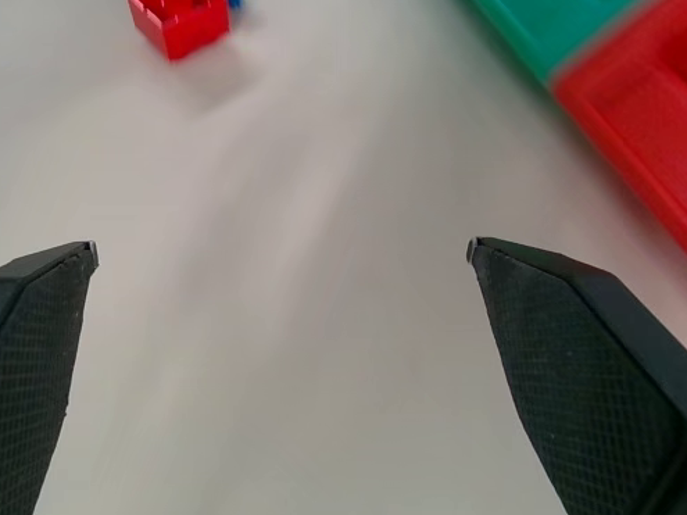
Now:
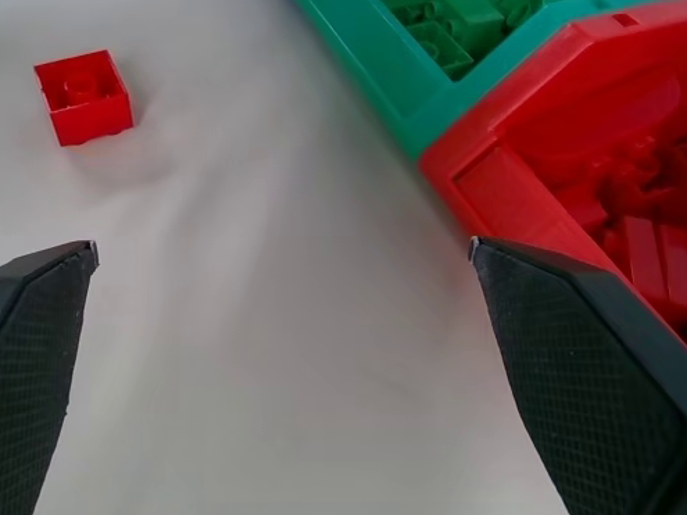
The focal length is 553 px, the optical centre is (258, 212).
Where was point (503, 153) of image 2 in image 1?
[655, 74]
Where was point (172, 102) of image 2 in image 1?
[271, 24]
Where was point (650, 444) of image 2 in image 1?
on the gripper
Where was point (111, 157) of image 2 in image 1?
[207, 77]
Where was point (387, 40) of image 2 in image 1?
out of view
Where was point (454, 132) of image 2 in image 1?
[596, 51]
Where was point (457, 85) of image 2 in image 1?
out of view
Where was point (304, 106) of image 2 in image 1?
[412, 32]
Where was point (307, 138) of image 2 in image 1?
[414, 65]
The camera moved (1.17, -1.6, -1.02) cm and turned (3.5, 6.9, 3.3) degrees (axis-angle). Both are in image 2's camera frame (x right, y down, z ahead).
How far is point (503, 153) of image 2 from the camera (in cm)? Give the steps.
Same point in image 1: (655, 74)
Lens distortion: too large to triangulate
Depth: about 18.0 cm
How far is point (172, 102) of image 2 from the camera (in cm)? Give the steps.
Same point in image 1: (271, 24)
Lens distortion: small
With the camera's turn undone = (271, 24) rotated by (-3.5, -6.9, -3.3) degrees = (195, 62)
Disparity in y = 62 - 102 = -40 px
Pixels from centre = 62 - 212 = -150 px
Depth = (focal length * move down - pixels from centre * move ahead) / disparity = (553 * (-1.6) - (-150) * (-1.02)) / (-40) = (-884.8 - 153) / (-40) = -1037.8 / (-40) = 25.9 cm
